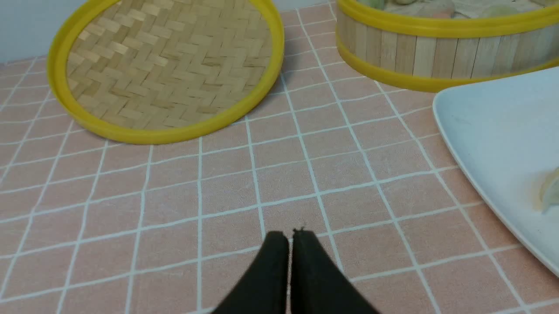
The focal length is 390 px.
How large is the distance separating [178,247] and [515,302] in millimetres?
221

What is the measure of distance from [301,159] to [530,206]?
17.4cm

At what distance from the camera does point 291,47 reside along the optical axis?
0.497 meters

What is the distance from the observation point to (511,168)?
0.301 metres

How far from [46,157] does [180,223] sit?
0.591 feet

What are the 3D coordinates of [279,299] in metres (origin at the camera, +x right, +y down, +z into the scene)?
(0.000, 0.028, 0.081)

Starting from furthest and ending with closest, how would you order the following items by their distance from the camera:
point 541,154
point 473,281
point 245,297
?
point 541,154
point 473,281
point 245,297

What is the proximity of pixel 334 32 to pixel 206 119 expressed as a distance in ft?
0.735

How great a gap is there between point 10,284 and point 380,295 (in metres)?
0.257

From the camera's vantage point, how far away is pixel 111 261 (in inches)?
11.30

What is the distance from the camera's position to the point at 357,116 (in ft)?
1.246

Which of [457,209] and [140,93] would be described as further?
[140,93]

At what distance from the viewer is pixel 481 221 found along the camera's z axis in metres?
0.277

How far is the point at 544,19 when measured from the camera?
33.6 cm

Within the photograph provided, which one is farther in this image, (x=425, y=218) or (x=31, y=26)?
(x=31, y=26)

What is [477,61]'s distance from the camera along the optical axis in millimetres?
355

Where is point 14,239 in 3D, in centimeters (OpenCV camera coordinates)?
(-21.1, 6.2, 31.3)

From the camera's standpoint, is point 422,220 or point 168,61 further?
point 168,61

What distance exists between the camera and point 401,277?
0.253 meters

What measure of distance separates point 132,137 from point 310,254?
0.325 m

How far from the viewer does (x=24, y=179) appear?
0.367 meters

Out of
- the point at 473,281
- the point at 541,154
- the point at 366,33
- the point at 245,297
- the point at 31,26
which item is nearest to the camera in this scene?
the point at 245,297

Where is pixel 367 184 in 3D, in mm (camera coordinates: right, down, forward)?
(69, 18, 314)
